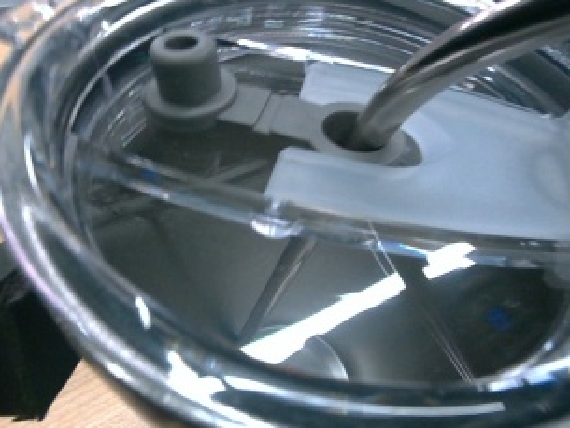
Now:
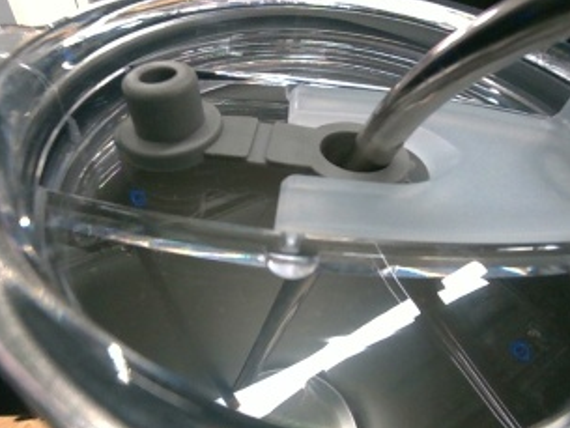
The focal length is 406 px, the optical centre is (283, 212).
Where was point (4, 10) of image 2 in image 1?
out of view
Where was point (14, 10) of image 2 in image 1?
out of view
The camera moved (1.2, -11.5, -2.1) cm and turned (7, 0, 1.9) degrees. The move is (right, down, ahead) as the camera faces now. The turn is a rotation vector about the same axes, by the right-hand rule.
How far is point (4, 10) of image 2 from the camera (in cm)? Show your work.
Match in image 1: out of view, so can't triangulate
Depth by eye: about 130.6 cm
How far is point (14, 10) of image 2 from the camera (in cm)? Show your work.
Match in image 1: out of view, so can't triangulate
Depth by eye: about 129.0 cm
